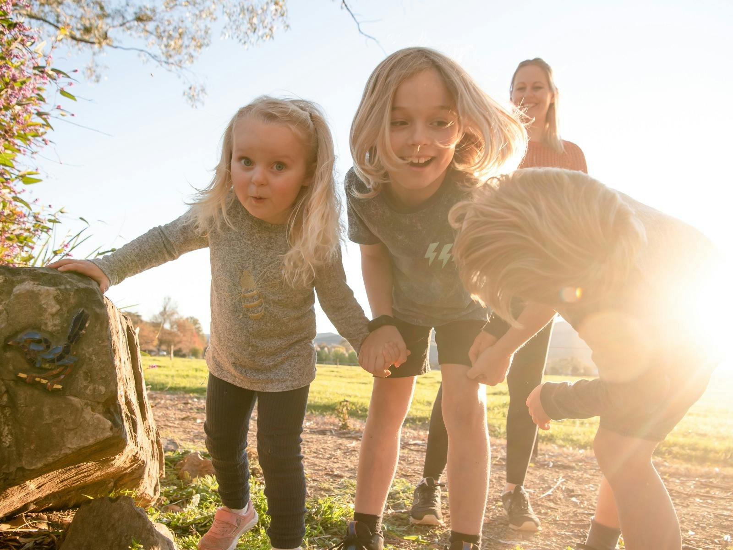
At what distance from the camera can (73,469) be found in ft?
7.23

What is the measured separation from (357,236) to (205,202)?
0.69 meters

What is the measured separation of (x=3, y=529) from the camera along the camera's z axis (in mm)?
2301

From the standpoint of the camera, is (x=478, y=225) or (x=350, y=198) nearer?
(x=478, y=225)

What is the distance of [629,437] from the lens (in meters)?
2.11

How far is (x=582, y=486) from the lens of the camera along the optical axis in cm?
444

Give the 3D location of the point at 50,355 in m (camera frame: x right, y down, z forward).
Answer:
(-1.06, 0.27, 2.05)

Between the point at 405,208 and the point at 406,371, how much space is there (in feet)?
2.39

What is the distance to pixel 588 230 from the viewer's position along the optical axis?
1.99 metres

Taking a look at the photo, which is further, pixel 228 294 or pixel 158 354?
pixel 158 354

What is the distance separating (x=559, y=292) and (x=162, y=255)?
1624 mm

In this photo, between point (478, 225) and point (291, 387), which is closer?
point (478, 225)

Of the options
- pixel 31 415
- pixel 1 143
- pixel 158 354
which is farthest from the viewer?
pixel 158 354

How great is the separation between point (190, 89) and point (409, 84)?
652cm

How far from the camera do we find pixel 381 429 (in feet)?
8.95

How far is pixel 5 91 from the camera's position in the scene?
3.31 metres

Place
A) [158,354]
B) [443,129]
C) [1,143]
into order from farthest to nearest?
[158,354] > [1,143] > [443,129]

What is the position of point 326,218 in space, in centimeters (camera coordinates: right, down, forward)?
(-17, -24, 258)

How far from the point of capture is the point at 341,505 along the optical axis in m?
3.22

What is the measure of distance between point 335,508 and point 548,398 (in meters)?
1.42

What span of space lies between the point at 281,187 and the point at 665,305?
4.92ft

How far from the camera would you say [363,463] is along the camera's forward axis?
2.69 m

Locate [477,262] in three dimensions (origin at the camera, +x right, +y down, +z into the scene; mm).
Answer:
(384, -42, 2123)
